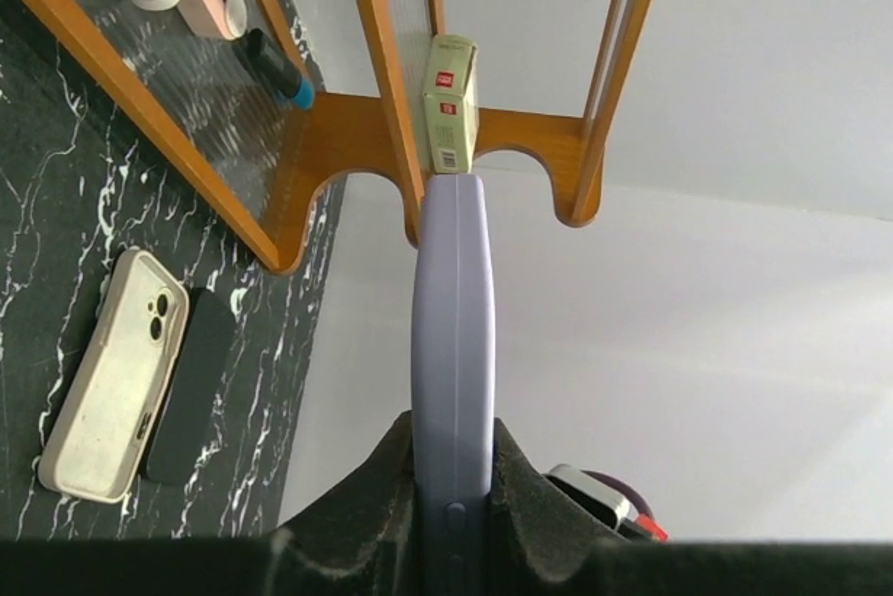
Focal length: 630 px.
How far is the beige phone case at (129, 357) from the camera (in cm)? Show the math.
Actual size ~ 15.4 cm
Endpoints: (75, 497), (164, 269)
Size in the image = sqrt((164 - 75)**2 + (497 - 269)**2) = 245 px
Depth = focal length * actual size / size in the image = 630 * 15.4 / 245 = 39.6 cm
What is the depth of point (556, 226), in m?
0.862
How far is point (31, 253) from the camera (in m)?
0.311
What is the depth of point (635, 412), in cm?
79.9
